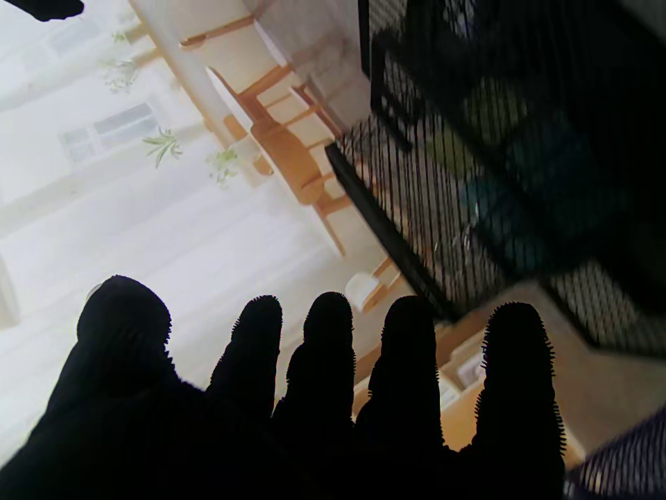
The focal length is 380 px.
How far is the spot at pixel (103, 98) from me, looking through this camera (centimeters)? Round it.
It's 64 cm away.
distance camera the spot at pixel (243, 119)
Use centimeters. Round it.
Depth: 62 cm.
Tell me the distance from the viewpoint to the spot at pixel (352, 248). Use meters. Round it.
Looks like 0.55 m.
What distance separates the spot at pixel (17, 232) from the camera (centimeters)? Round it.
Looks like 52 cm.
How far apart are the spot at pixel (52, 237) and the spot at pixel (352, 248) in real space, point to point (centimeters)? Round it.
That's roughly 43 cm.
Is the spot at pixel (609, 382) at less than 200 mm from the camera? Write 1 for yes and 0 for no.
0
